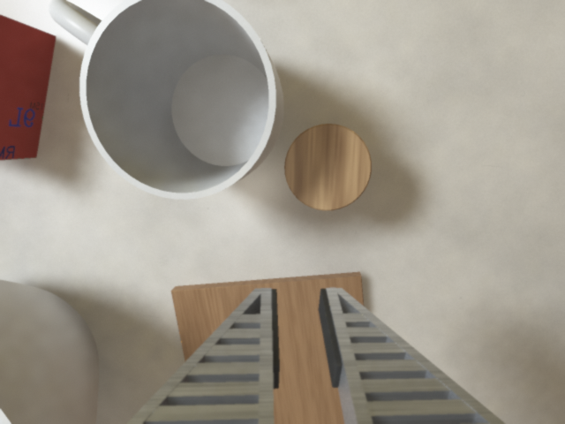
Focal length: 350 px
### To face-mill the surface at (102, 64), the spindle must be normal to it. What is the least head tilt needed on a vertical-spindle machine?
90°

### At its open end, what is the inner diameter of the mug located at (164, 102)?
7.6 centimeters

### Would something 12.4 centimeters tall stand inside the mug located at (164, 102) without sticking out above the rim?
no

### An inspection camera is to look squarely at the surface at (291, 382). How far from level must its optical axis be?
90°

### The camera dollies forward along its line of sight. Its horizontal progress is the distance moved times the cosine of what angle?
77°

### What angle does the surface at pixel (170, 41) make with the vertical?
5°

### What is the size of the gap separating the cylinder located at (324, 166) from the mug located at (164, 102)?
0.7 centimeters

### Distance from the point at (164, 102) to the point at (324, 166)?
10.5 centimeters

